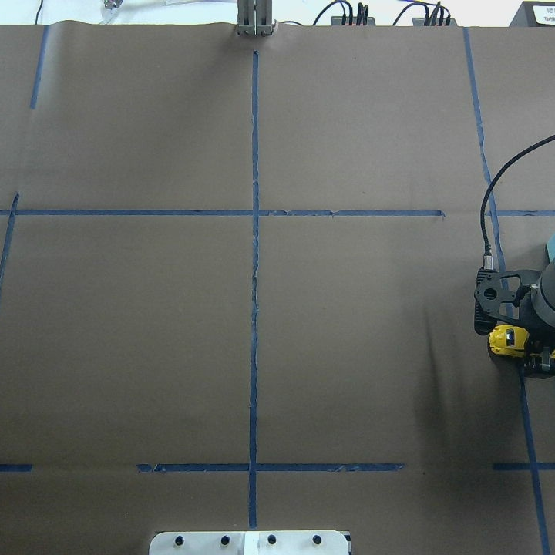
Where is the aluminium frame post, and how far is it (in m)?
(253, 17), 0.990 m
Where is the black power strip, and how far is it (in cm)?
(442, 17), 112.9 cm
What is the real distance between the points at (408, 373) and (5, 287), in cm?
63.7
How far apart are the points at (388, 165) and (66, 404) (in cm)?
64.6
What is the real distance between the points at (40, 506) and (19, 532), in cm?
4.0
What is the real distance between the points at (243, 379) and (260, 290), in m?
0.143
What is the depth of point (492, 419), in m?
0.786
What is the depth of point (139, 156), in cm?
93.6
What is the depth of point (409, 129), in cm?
96.0
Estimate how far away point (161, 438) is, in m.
0.767
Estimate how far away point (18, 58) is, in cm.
101.1
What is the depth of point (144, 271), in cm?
85.6
